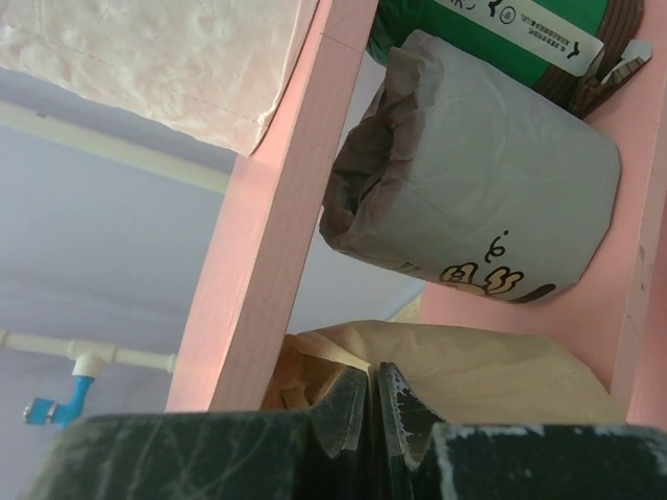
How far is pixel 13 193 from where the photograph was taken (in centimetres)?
61.9

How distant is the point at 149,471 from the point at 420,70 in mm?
182

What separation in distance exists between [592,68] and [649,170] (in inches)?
2.48

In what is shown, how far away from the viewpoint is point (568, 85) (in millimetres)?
234

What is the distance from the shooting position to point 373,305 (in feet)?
2.647

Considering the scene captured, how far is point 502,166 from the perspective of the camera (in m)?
0.185

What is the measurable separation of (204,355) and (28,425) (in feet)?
2.417

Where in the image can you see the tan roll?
(494, 371)

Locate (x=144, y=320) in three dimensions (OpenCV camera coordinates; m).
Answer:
(-0.349, 0.131, 0.878)

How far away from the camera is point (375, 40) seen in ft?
0.787

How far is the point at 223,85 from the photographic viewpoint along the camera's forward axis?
17.9cm

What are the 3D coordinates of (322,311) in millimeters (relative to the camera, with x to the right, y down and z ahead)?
(-18, 114, 839)

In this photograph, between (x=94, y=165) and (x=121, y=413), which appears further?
(x=121, y=413)

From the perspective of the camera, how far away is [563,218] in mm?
200

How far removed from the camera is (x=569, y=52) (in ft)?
0.733

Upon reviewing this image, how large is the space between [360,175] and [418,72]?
6.2 cm

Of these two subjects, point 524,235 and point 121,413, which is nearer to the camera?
point 524,235

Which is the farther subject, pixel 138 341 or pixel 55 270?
pixel 138 341
